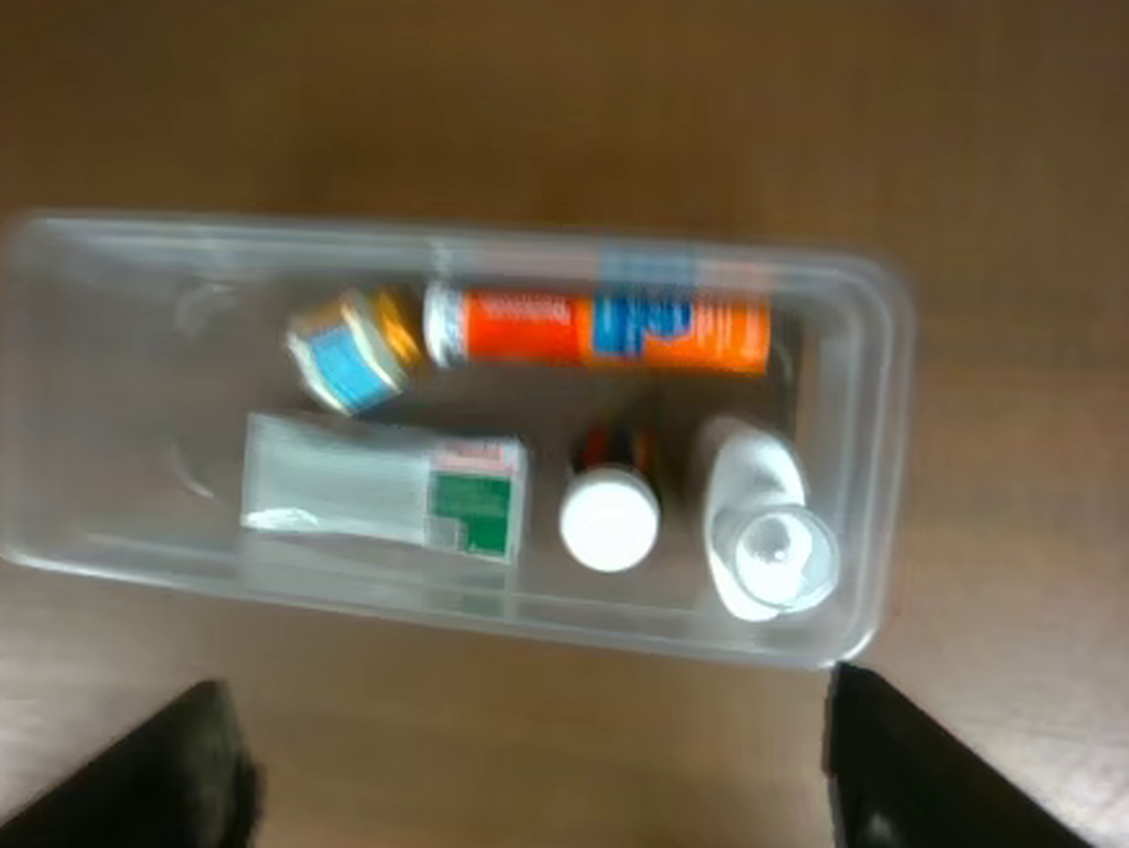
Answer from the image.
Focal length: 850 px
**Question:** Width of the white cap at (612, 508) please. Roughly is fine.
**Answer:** 3 cm

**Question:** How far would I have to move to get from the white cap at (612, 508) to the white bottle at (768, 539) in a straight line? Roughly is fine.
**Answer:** 5 cm

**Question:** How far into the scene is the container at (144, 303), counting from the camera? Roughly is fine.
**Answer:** 41 cm

